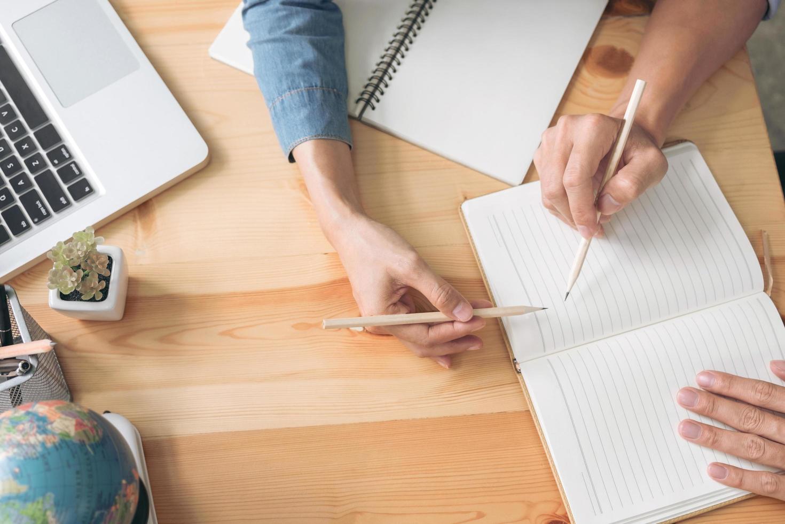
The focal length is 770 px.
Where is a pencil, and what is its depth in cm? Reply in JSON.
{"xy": [607, 177], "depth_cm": 59.2}
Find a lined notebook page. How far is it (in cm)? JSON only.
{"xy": [620, 264], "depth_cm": 62.5}
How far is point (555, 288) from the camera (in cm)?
61.6
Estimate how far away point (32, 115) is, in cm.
63.1
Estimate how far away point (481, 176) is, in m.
0.661
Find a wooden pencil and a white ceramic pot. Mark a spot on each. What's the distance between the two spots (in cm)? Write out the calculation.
Wooden pencil: at (424, 316), depth: about 56.6 cm
White ceramic pot: at (111, 299), depth: about 59.0 cm
Offset across the image: about 24.0 cm
Depth offset = 59.0 - 56.6 = 2.4 cm
Total distance = sqrt(offset across the image^2 + depth offset^2) = sqrt(24.0^2 + 2.4^2) = 24.1 cm
